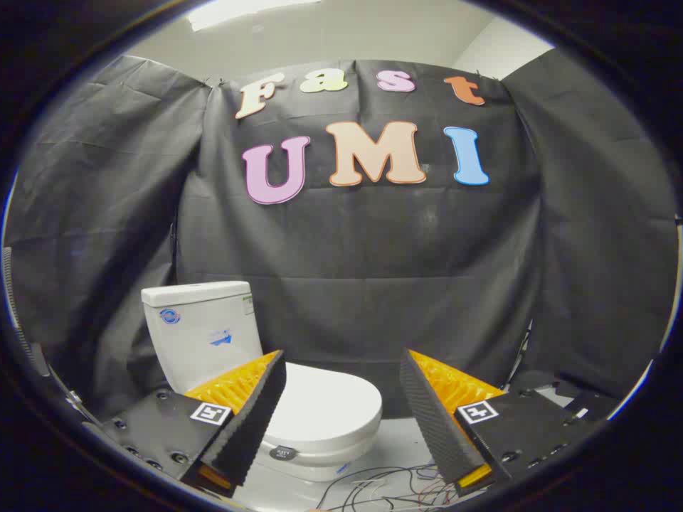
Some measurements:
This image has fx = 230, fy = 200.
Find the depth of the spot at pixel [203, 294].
53 cm.
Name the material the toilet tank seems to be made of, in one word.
Ceramic
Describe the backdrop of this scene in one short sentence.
The area is enclosed by black fabric hung like curtains, with colourful letters on it.
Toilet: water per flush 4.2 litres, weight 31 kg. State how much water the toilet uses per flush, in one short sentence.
The toilet uses 4.2 litres of water per flush.
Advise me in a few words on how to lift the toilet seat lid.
Grip the front edge, raise it gently
